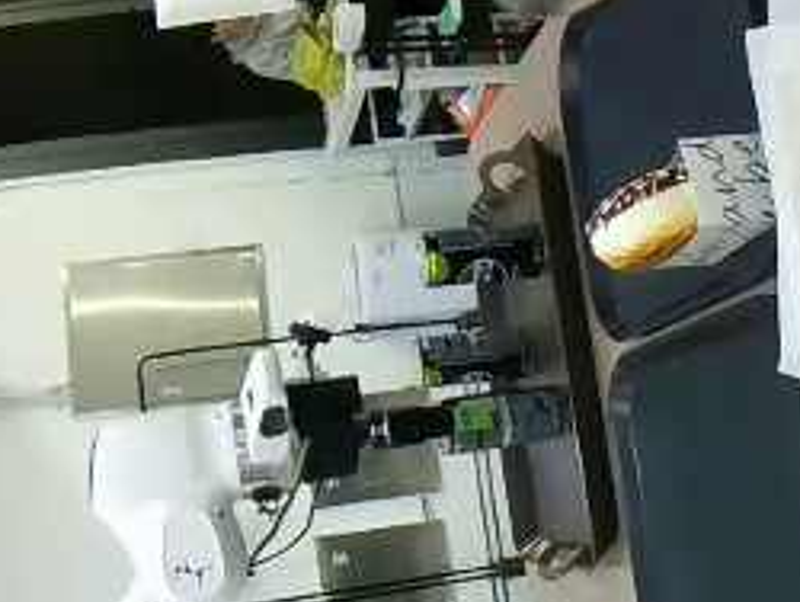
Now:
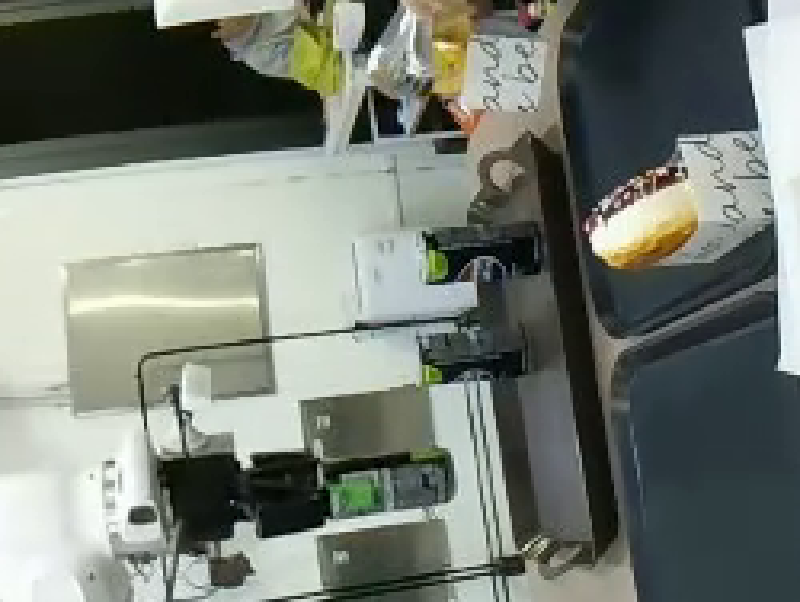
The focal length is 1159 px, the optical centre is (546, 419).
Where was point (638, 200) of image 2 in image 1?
[638, 202]
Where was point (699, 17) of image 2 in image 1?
[700, 20]
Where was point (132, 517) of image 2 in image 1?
moved
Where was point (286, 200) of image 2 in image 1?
[286, 201]
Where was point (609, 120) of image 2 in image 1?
[610, 122]
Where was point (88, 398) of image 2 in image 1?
[88, 399]
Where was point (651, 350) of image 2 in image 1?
[651, 352]
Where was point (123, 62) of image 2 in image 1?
[124, 63]
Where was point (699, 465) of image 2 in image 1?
[699, 467]
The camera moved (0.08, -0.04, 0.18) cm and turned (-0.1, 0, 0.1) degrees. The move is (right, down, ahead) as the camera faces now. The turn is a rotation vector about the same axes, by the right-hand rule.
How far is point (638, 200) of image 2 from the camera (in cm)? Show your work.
Match in image 1: (638, 202)
Lens distortion: small
With the camera's turn undone = (638, 202) rotated by (0.1, 0, -0.1) degrees = (638, 200)
Shift in x = 638 - 638 = 0 px, too small to triangulate
Depth by eye ≈ 63.5 cm
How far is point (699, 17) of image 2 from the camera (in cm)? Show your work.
Match in image 1: (700, 20)
Lens distortion: too large to triangulate
Depth by eye ≈ 69.9 cm
